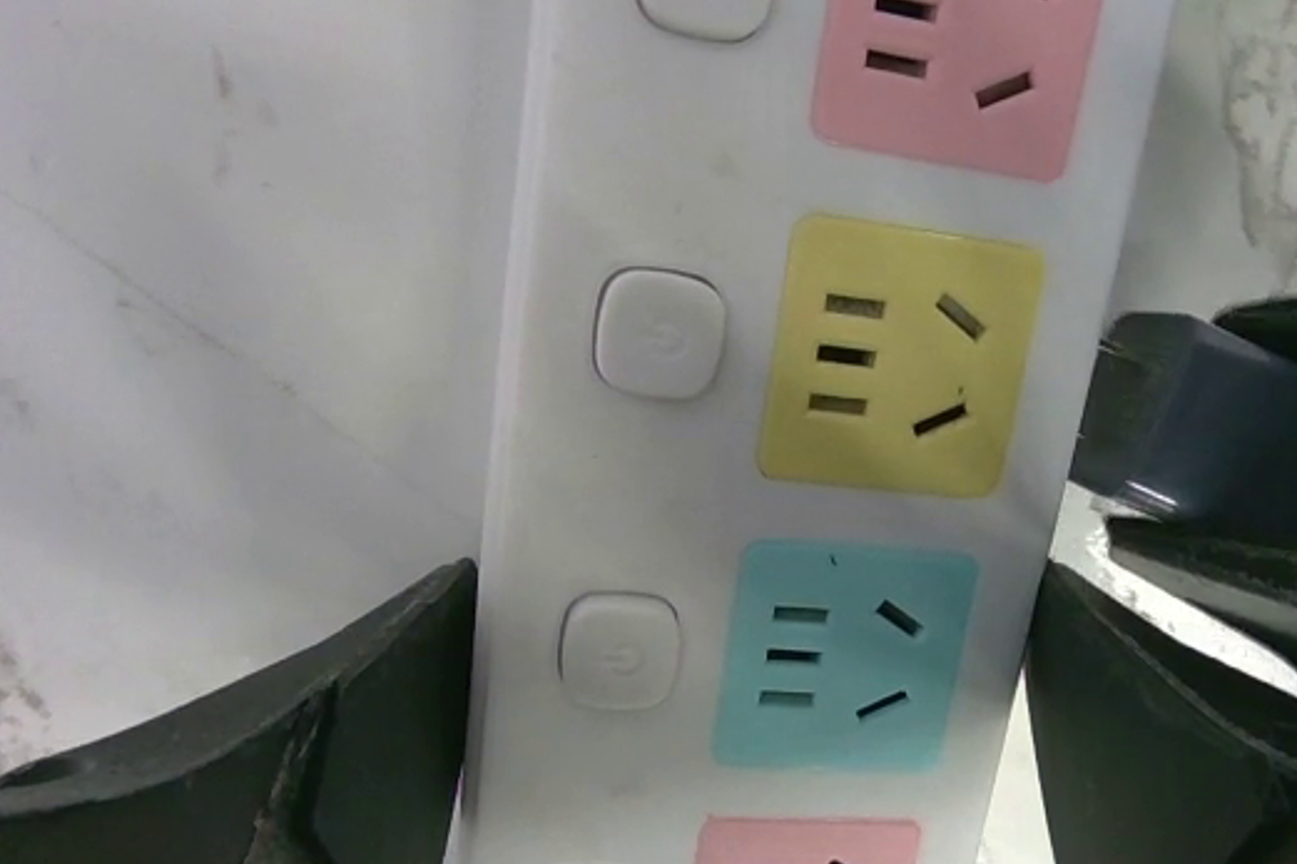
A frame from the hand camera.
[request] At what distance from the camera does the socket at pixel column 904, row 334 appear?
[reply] Somewhere near 4.8 inches.
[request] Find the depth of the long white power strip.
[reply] 4.5 inches, roughly.
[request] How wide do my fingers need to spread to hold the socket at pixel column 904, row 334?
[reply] It's about 1.3 inches across.
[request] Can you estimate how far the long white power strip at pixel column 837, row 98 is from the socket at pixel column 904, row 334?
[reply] approx 1.2 inches
